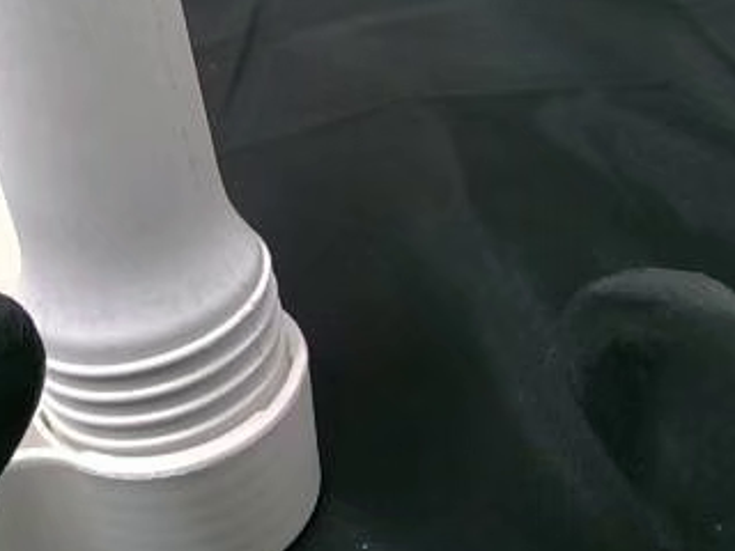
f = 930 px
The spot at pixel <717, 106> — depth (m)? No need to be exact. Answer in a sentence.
The spot at pixel <717, 106> appears at a camera distance of 0.33 m.
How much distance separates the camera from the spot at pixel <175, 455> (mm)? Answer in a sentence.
In this image, the depth of the spot at pixel <175, 455> is roughly 155 mm.
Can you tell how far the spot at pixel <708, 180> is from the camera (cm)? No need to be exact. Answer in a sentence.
The z-distance from the camera to the spot at pixel <708, 180> is 29 cm.
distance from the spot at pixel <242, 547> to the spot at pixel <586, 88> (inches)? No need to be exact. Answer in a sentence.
The spot at pixel <242, 547> and the spot at pixel <586, 88> are 9 in apart.
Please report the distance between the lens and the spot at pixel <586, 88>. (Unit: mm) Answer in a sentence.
Along the camera's viewing axis, the spot at pixel <586, 88> is 349 mm out.
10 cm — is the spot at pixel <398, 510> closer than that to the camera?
No.
